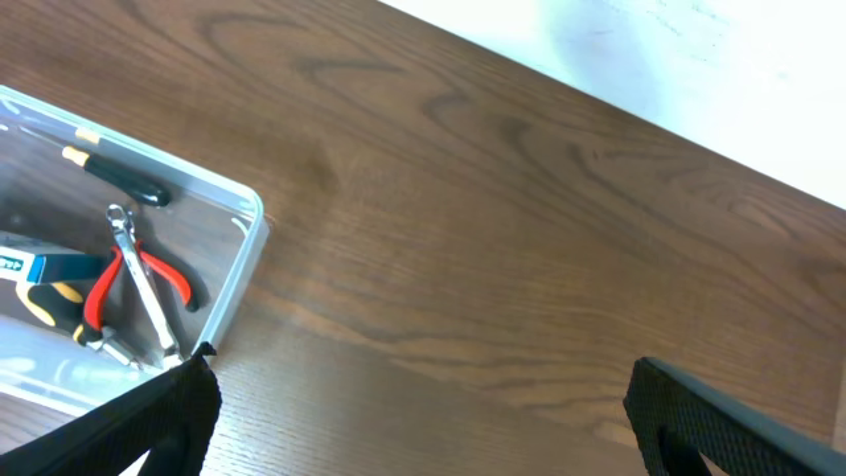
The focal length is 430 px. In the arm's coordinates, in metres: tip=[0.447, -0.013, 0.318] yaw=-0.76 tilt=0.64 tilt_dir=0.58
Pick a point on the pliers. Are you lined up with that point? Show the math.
Pliers: pixel (130, 253)
Where the gripper would land, going straight down: (364, 336)
Offset right in the image ~ -0.211 m
Offset up in the image ~ 0.073 m
Image right, in the arm's axes = (cos(yaw), sin(yaw)) = (cos(-0.76), sin(-0.76)) = (0.725, -0.689)
Image up, in the arm's axes = (-sin(yaw), cos(yaw)) = (0.689, 0.725)
Move = offset right * image right + offset up * image up = -0.211 * (0.725, -0.689) + 0.073 * (0.689, 0.725) = (-0.103, 0.198) m
Target = tip + move = (0.447, -0.013) + (-0.103, 0.198) = (0.344, 0.185) m
Length of the move = sqrt((-0.103)**2 + 0.198**2) = 0.223 m
Lined up (within 0.02 m)? 0.223 >= 0.02, so no
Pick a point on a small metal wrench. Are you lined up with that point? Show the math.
Small metal wrench: pixel (119, 217)
Where the gripper would land, going straight down: (364, 336)
Offset right in the image ~ -0.231 m
Offset up in the image ~ 0.108 m
Image right, in the arm's axes = (cos(yaw), sin(yaw)) = (cos(-0.76), sin(-0.76)) = (0.725, -0.689)
Image up, in the arm's axes = (-sin(yaw), cos(yaw)) = (0.689, 0.725)
Move = offset right * image right + offset up * image up = -0.231 * (0.725, -0.689) + 0.108 * (0.689, 0.725) = (-0.093, 0.237) m
Target = tip + move = (0.447, -0.013) + (-0.093, 0.237) = (0.354, 0.224) m
Length of the move = sqrt((-0.093)**2 + 0.237**2) = 0.255 m
Lined up (within 0.02 m)? 0.255 >= 0.02, so no
